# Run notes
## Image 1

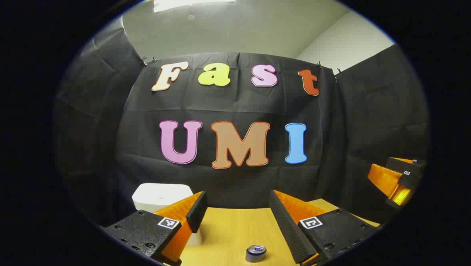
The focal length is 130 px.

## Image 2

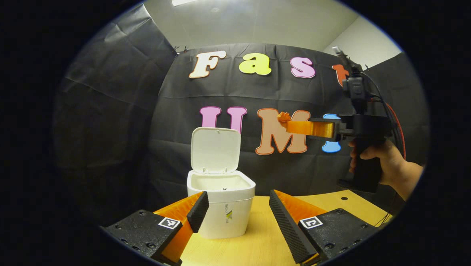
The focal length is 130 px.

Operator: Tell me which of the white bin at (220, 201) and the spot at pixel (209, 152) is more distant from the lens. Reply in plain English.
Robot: That would be the spot at pixel (209, 152).
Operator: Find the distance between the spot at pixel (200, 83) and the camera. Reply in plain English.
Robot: Maybe 820 millimetres.
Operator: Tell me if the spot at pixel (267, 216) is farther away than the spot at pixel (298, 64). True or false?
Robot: false
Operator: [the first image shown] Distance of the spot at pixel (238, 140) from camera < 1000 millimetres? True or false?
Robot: true
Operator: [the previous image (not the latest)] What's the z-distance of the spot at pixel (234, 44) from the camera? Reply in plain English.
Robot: 1609 millimetres.
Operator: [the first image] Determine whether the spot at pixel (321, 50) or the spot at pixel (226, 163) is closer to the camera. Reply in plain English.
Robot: Going with the spot at pixel (226, 163).
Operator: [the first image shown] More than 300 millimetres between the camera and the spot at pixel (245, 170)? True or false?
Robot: true
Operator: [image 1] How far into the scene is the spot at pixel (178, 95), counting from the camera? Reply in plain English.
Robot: Maybe 759 millimetres.
